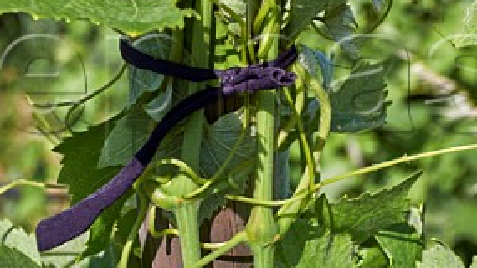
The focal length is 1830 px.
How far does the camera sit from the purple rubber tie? 0.692 metres.
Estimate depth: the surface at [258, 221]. 0.702 metres.
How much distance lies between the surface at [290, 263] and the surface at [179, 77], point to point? 0.097 metres.
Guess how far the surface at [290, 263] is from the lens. 0.736 metres.
